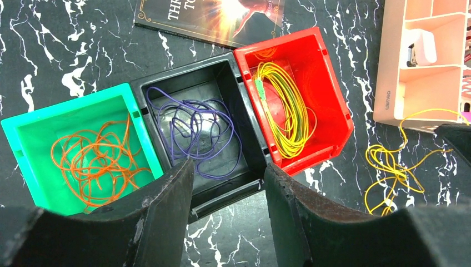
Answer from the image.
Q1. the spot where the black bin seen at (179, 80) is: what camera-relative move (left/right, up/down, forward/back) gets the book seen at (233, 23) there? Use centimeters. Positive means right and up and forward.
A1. -6.4, -9.9, -6.7

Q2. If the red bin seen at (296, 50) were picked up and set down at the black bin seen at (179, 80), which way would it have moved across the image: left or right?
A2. left

